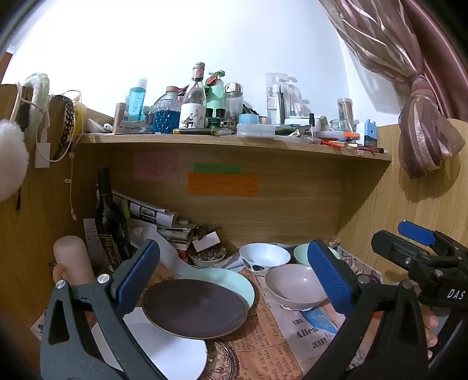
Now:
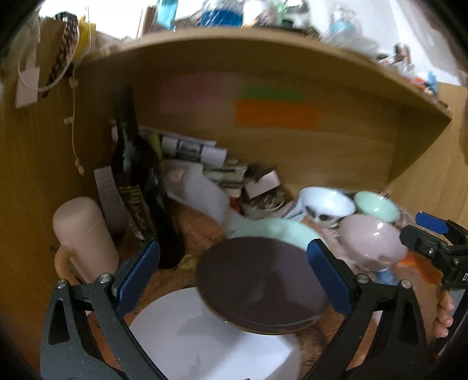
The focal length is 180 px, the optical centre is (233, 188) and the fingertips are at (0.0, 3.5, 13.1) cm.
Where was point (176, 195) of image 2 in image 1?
[137, 245]
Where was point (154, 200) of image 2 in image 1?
[122, 247]
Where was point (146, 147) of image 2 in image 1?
[117, 210]
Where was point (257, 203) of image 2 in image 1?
[203, 255]
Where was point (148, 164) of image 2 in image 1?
[118, 221]
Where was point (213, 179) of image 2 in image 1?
[165, 235]
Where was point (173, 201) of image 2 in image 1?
[134, 248]
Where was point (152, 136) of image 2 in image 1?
[123, 201]
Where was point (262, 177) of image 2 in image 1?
[205, 236]
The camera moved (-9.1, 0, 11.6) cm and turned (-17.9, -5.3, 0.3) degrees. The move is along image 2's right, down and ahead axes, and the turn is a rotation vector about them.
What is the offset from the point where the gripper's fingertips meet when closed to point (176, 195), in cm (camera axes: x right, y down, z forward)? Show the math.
Match in image 1: (137, 245)
Lens distortion: too large to triangulate
Estimated depth: about 27.1 cm
Right of the camera: about -8.8 cm
Down from the camera: about 1.1 cm
From the fingertips = (right, down, depth) - fingertips = (-8.8, 1.1, 27.1) - (0.0, 3.5, 13.1) = (-8.8, -2.4, 14.0) cm
Is that point where the fingertips would close? no
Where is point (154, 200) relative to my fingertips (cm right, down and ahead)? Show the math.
Match in image 1: (122, 247)
Lens distortion: too large to triangulate
Estimated depth: about 22.7 cm
Right of the camera: about -10.6 cm
Down from the camera: about 1.6 cm
From the fingertips = (right, down, depth) - fingertips = (-10.6, 1.6, 22.7) - (0.0, 3.5, 13.1) = (-10.6, -1.9, 9.6) cm
Is that point where the fingertips would close? no
